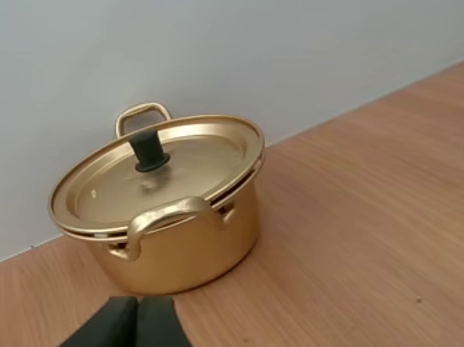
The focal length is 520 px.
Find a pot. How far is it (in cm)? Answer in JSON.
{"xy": [167, 239], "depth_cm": 33.2}
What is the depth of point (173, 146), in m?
0.428
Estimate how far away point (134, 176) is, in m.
0.390
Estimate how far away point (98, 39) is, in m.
0.452
